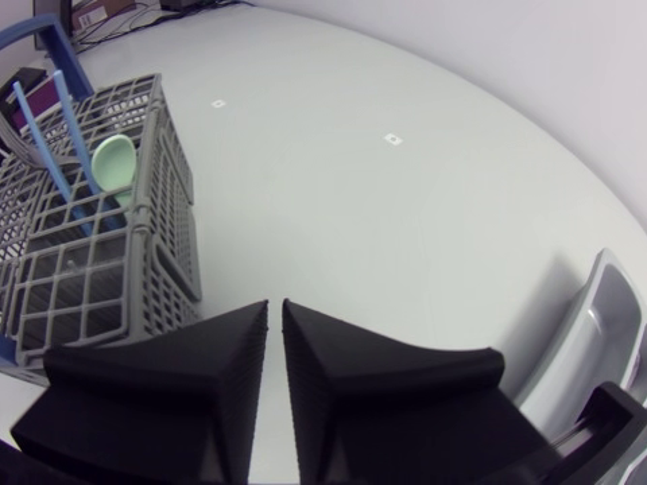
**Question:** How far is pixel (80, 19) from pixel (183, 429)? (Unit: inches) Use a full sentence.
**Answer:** The estimated distance from pixel (183, 429) to pixel (80, 19) is 94.0 inches.

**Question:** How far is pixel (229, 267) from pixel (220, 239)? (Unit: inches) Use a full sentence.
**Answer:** The estimated distance from pixel (220, 239) to pixel (229, 267) is 1.2 inches.

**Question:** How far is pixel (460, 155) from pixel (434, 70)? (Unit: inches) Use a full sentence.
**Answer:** The estimated distance from pixel (434, 70) to pixel (460, 155) is 9.3 inches.

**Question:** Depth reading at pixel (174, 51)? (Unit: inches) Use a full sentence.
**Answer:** Looking through the camera, pixel (174, 51) is about 19.6 inches away.

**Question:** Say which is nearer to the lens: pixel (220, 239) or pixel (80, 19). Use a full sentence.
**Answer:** Out of pixel (220, 239) and pixel (80, 19), closest to the camera is pixel (220, 239).

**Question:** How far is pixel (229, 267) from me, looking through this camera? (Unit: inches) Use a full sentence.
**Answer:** Measured from the camera, pixel (229, 267) is 9.4 inches away.

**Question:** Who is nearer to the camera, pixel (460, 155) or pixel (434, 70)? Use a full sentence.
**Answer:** From the camera's viewpoint, the closer of pixel (460, 155) and pixel (434, 70) is pixel (460, 155).

